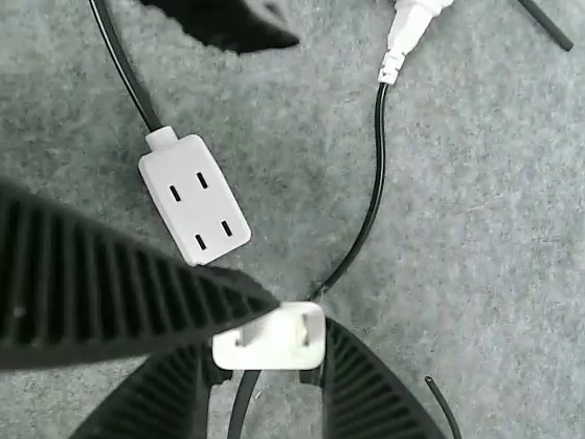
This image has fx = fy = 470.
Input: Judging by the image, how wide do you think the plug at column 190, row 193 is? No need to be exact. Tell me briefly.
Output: Somewhere near 3 cm.
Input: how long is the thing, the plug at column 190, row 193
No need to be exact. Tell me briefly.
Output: I'd say 6 cm.
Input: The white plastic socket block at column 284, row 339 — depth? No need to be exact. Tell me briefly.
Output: Its depth is about 11 cm.
